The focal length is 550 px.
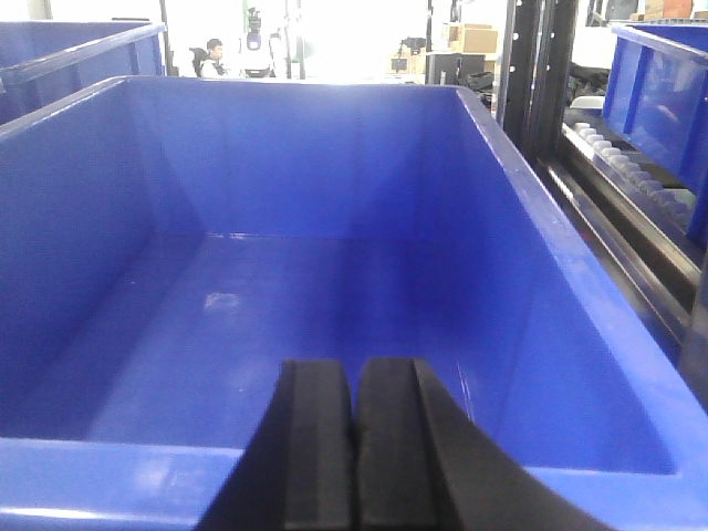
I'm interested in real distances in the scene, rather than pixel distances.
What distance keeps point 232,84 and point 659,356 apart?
46.3 cm

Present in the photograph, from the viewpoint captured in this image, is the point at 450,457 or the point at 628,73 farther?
the point at 628,73

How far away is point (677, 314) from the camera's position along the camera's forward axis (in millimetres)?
513

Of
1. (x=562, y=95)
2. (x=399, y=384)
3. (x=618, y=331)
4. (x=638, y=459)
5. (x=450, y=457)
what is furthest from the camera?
(x=562, y=95)

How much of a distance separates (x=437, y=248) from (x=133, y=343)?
300 mm

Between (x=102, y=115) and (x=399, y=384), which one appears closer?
(x=399, y=384)

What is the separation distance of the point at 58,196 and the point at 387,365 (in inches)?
15.44

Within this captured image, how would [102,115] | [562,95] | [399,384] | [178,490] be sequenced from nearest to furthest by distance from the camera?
1. [399,384]
2. [178,490]
3. [102,115]
4. [562,95]

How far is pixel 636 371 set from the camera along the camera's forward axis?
0.171 meters

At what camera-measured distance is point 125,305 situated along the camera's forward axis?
46.9cm

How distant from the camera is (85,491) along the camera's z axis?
0.122 m

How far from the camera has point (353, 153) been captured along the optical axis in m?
0.565

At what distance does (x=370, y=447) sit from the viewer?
0.274 ft

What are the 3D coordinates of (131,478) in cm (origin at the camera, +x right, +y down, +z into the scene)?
(-5.1, 5.3, 12.5)

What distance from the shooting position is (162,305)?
1.546ft

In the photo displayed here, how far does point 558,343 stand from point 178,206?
454 millimetres

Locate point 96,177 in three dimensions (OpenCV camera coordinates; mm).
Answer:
(-221, -59, 475)

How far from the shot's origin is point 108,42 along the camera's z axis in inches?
29.89

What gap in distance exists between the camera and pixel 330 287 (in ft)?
1.662

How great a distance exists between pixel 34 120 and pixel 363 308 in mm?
289

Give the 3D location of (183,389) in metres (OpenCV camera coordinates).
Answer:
(-0.119, 0.100, 0.383)

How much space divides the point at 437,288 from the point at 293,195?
185 mm
